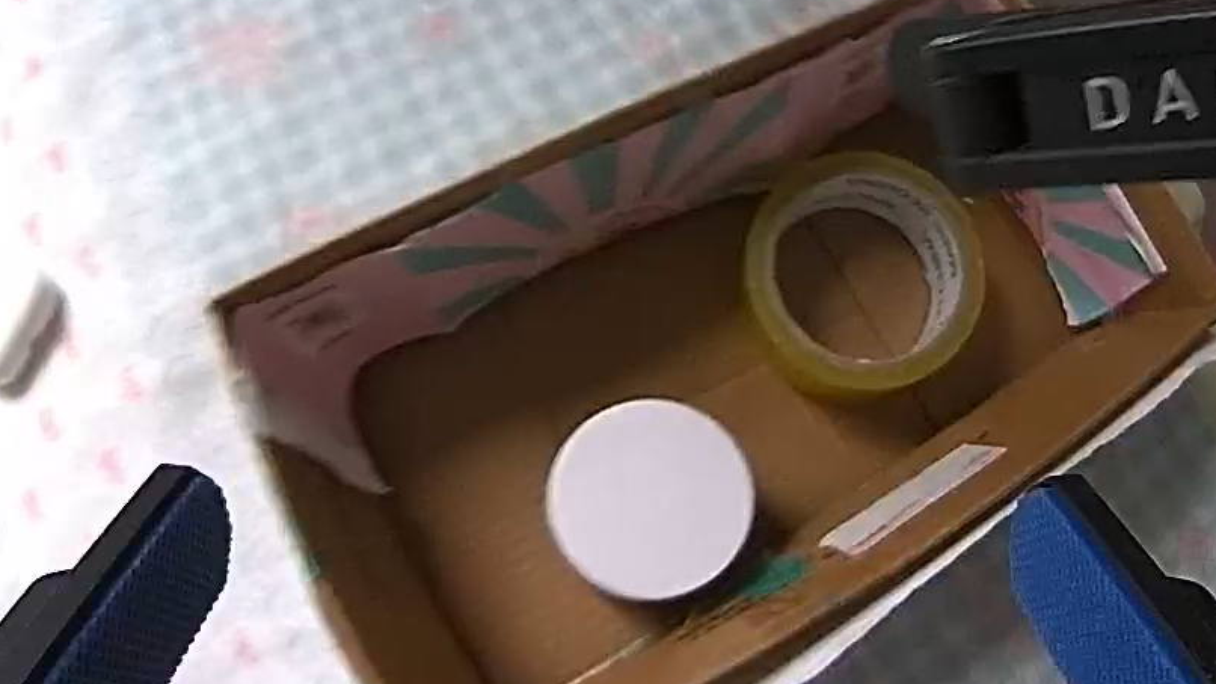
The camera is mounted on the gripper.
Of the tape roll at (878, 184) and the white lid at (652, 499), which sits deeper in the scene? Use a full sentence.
Between the tape roll at (878, 184) and the white lid at (652, 499), the one lying at greater depth is the tape roll.
